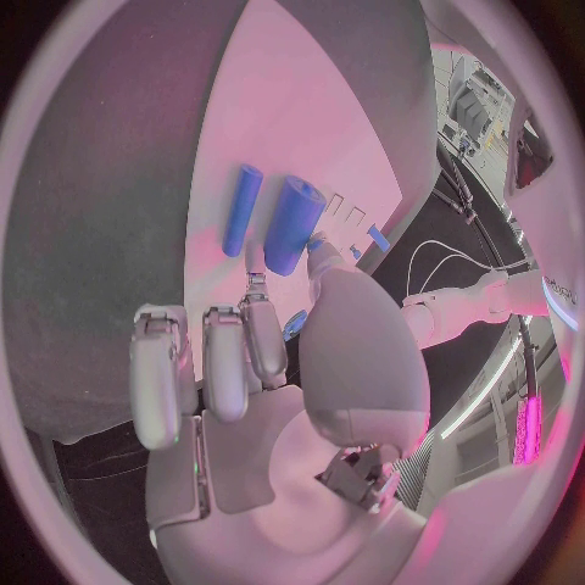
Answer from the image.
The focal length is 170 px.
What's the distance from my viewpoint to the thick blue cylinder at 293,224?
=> Roughly 11.0cm
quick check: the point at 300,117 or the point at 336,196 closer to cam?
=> The point at 300,117
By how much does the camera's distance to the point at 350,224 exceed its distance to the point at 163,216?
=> Roughly 10.4cm
